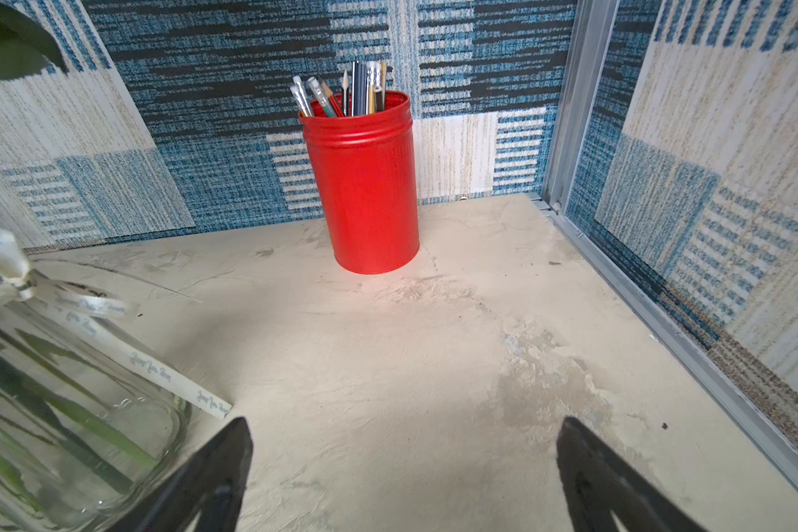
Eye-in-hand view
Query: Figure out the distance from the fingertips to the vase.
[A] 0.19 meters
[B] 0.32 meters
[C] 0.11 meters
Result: [A]
